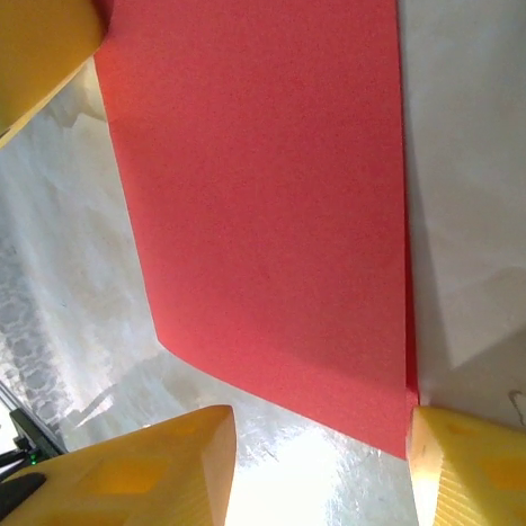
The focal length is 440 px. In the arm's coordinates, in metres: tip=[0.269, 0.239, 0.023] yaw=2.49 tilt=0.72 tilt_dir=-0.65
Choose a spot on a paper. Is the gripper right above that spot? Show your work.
Paper: at (264, 188)
Going straight down, the gripper lands at: (357, 397)
Error right in the image ≈ -0.027 m
Error up in the image ≈ 0.044 m
Image right, in the arm's axes = (cos(yaw), sin(yaw)) = (cos(2.49), sin(2.49)) = (-0.795, 0.606)
Image up, in the arm's axes = (-sin(yaw), cos(yaw)) = (-0.606, -0.795)
Move = error right × image right + error up × image up = -0.027 × (-0.795, 0.606) + 0.044 × (-0.606, -0.795) = (-0.005, -0.051) m
New position = tip + move = (0.269, 0.239) + (-0.005, -0.051) = (0.264, 0.188) m
Length of the move = √((-0.005)² + (-0.051)²) = 0.051 m
Lined up (within 0.02 m)? 0.051 ≥ 0.02, so no
